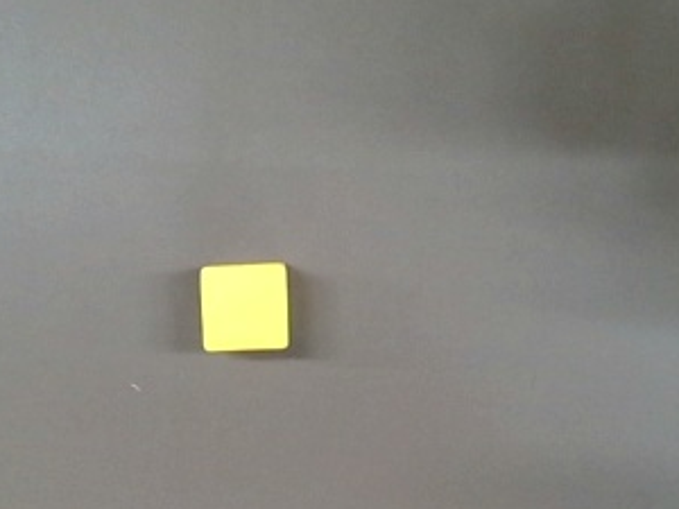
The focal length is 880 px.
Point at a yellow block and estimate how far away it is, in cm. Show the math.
Pixel: (245, 297)
Opposite edges: (201, 309), (287, 305)
Apparent span = sqrt((287 - 201)^2 + (309 - 305)^2) = 86 px
Actual span: about 5.0 cm
Depth = focal length * actual span / apparent span = 880 * 5.0 / 86 = 51.2 cm
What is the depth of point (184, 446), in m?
0.574
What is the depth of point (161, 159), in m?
0.547
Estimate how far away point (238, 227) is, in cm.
55.1
